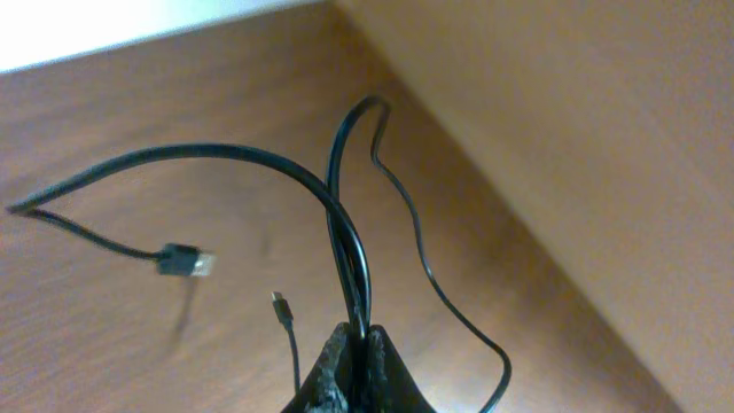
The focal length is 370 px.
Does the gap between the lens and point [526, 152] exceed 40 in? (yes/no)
No
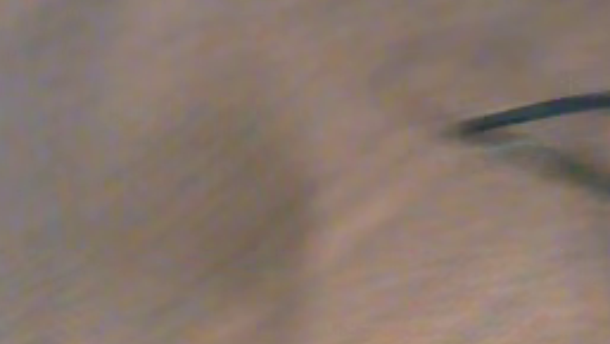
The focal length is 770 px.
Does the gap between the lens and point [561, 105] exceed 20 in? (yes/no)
No
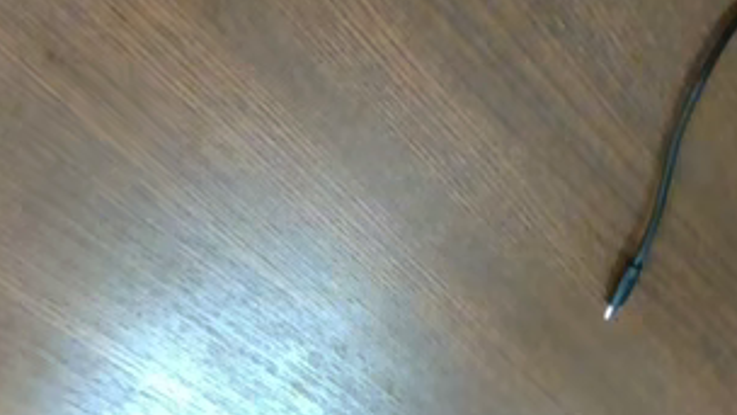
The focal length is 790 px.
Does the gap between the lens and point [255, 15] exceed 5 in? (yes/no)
Yes
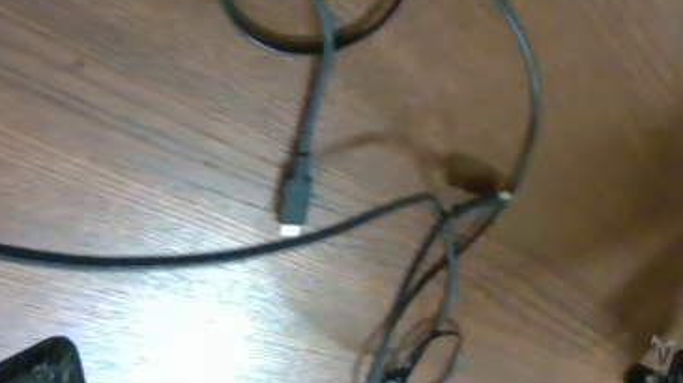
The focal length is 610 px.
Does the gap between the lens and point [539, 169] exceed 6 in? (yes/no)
Yes
